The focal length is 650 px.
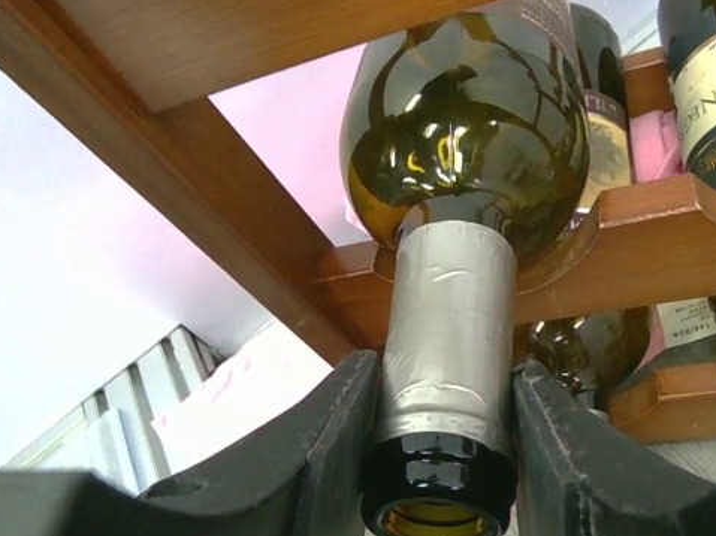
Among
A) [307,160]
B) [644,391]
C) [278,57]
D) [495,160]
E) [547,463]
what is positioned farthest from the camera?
[307,160]

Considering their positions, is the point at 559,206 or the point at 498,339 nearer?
the point at 498,339

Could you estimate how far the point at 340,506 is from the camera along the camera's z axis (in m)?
0.103

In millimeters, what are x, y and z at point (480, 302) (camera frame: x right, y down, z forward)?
(26, 7, 133)

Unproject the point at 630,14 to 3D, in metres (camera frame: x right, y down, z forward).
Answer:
(0.217, -0.203, 0.494)

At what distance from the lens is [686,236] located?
0.533ft

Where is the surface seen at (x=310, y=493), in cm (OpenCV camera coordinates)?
(-0.6, 2.9, 8.3)

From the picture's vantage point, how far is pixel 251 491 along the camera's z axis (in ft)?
0.246

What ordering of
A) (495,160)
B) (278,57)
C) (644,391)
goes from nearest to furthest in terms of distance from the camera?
(278,57) < (495,160) < (644,391)

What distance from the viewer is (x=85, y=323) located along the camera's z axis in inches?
18.18

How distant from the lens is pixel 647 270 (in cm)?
17.4

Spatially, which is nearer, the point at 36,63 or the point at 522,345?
the point at 36,63

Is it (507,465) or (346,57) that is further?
(346,57)

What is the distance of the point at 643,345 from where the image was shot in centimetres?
26.3

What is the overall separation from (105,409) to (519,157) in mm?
406

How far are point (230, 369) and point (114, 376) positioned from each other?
4.51 inches

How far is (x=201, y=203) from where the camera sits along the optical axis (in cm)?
17.4

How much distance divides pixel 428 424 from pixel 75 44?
4.29 inches

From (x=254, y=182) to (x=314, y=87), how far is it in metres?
0.250

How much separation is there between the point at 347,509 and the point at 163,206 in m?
0.100

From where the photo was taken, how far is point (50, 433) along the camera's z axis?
1.607 feet

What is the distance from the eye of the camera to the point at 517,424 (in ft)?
0.405

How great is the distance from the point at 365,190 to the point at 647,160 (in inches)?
8.47
